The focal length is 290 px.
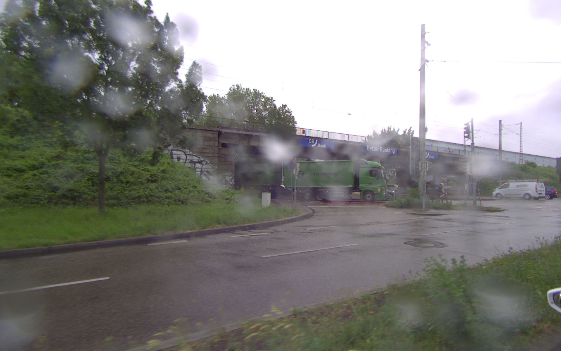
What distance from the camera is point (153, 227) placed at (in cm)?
939

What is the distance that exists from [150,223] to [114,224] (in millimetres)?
1149

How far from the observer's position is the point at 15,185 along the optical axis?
1281 centimetres

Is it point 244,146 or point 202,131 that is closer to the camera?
point 202,131

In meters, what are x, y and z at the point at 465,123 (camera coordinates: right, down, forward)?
(15.01, -4.24, 23.61)

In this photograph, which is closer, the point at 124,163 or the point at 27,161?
the point at 27,161

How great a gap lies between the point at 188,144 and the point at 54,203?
6.15 metres

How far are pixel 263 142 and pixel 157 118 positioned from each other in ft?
65.2

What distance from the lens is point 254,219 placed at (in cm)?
1209

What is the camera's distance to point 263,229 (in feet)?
35.0

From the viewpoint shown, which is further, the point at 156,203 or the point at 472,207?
the point at 472,207

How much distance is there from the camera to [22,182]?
13235mm

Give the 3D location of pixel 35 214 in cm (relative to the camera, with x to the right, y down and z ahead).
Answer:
(-880, 127, 1024)

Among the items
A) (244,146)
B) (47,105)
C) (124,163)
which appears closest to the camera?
(47,105)

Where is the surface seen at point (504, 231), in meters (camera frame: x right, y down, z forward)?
(7.25, 1.68, 9.40)

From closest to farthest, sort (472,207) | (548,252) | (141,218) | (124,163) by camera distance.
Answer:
(548,252) < (141,218) < (124,163) < (472,207)

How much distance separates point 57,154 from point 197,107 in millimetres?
9419

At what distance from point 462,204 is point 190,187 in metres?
18.4

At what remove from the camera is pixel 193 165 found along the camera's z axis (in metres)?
25.7

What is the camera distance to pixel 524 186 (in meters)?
32.9

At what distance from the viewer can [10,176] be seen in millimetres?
13834

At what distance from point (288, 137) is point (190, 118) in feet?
60.4

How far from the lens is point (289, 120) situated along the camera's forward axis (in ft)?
216
